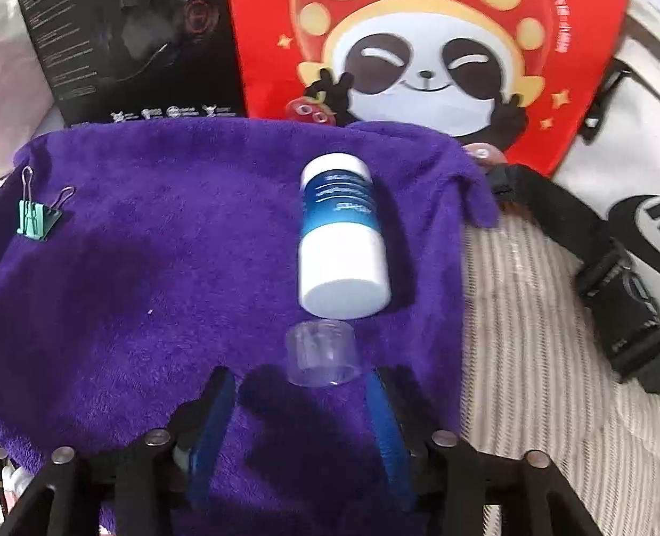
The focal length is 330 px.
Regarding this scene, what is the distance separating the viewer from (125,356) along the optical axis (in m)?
0.13

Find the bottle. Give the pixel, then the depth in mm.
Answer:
(342,244), 126 mm

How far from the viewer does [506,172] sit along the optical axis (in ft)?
0.60

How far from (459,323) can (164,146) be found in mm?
203

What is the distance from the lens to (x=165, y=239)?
0.547 ft

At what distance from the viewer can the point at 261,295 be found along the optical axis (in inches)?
5.86

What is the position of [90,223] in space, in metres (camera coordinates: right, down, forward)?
(-0.158, -0.033, 0.174)

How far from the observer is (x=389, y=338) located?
139 mm

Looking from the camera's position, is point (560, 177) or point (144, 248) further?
point (560, 177)

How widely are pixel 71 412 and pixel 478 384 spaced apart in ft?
0.64

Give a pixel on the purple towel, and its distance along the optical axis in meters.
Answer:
(167, 270), 0.155 meters

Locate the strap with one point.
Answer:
(609, 270)

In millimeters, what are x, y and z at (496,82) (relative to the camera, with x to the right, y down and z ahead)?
(99, -109, 152)

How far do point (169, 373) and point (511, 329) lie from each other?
16.9 cm

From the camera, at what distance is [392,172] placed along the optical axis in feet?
0.56

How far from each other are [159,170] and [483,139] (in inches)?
8.51

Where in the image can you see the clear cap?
[322, 352]

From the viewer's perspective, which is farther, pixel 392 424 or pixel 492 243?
pixel 492 243

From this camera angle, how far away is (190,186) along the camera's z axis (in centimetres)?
18.9

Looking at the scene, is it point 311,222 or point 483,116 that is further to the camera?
point 483,116

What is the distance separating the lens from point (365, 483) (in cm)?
10.5
